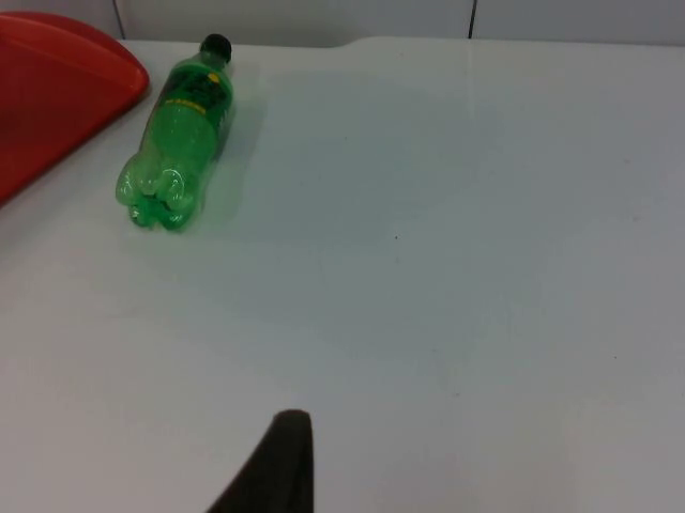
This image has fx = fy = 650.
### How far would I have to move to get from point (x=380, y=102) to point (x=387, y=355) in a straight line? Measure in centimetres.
30.0 cm.

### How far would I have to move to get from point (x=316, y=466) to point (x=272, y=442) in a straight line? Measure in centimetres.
31.5 cm.

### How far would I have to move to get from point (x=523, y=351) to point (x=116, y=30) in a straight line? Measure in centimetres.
58.5 cm.

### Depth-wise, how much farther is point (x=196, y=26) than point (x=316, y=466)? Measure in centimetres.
33.6 cm.

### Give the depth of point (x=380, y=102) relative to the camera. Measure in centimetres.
64.8 cm.

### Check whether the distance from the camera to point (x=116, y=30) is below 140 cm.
Yes.

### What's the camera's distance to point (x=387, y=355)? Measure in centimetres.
45.3 cm.

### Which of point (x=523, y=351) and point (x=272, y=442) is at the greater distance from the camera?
Point (x=523, y=351).

